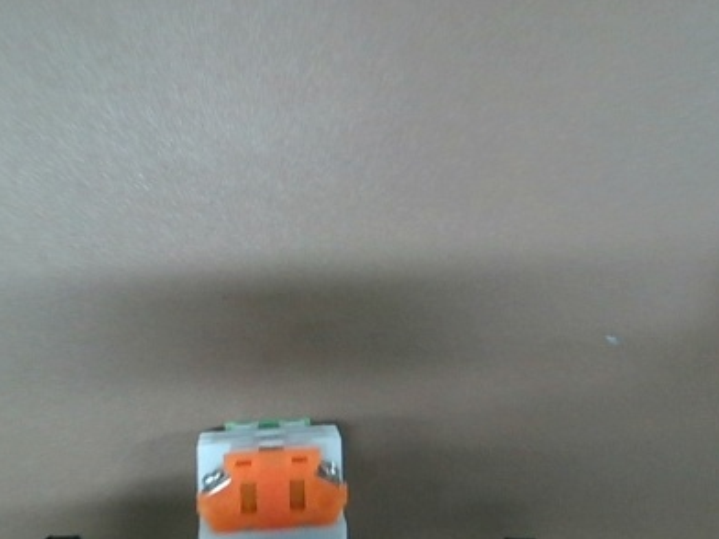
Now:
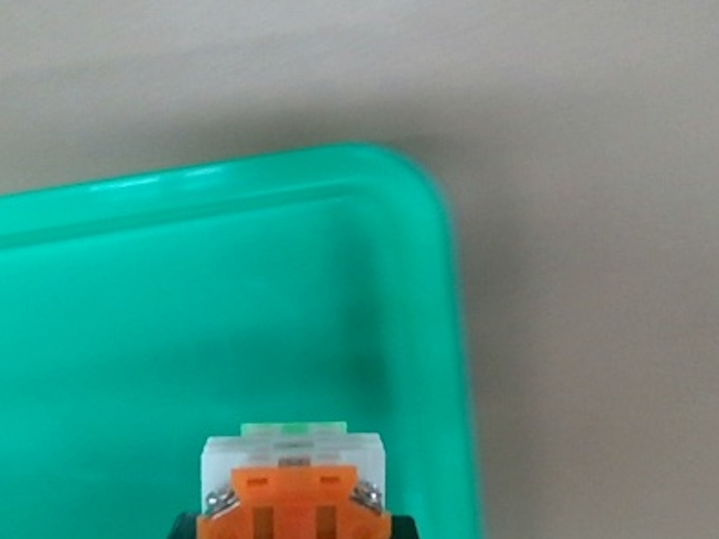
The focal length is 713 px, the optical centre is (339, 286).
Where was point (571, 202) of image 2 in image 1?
out of view
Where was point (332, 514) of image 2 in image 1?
moved
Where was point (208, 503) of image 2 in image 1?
moved
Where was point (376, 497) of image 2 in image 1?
moved
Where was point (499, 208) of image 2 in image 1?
out of view
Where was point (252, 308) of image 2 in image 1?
out of view
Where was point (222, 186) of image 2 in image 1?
out of view
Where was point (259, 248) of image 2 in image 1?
out of view
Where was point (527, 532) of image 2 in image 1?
out of view
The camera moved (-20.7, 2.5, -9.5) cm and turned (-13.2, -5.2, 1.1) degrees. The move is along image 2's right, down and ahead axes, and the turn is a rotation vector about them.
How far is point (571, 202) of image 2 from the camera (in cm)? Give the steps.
Match in image 1: out of view, so can't triangulate
Depth ~ 29.0 cm
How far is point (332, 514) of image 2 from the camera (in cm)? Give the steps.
Match in image 1: it moved, so can't triangulate
Depth ~ 13.1 cm
